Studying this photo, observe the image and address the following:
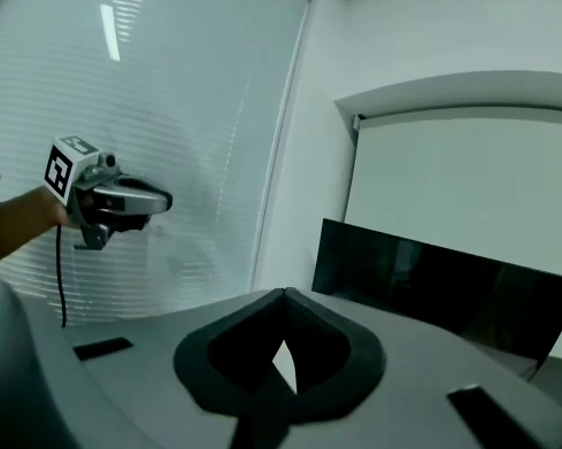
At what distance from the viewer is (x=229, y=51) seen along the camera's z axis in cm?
39.8

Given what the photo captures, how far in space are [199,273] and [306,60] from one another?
0.947 meters

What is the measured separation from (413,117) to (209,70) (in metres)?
0.801

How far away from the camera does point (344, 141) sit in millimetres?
808

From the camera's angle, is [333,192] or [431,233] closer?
[431,233]

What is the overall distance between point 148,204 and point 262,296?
196mm

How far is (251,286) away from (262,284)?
4.7cm

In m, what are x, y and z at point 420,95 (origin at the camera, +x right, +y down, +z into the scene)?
(0.545, -0.492, 0.452)

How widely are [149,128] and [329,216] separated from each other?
2.608ft

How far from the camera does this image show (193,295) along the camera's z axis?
0.524m

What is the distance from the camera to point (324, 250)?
20.06 inches

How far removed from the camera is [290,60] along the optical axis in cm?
53.6

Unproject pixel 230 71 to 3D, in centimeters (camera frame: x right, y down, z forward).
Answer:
(-16.9, -48.6, 42.6)

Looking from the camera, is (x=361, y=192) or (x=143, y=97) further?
(x=361, y=192)

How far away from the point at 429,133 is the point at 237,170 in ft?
2.460

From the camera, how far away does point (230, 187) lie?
53.2 cm

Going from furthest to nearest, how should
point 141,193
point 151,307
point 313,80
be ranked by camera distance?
point 313,80 → point 151,307 → point 141,193

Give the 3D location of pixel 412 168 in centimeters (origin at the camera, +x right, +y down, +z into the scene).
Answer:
(52.3, -21.6, 56.5)

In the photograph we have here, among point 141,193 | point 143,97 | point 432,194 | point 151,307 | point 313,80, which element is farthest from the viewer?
point 313,80

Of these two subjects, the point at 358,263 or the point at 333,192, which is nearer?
the point at 358,263

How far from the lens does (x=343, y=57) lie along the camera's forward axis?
25.12 inches

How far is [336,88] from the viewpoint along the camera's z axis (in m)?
0.679

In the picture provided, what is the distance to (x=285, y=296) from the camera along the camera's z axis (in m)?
0.106
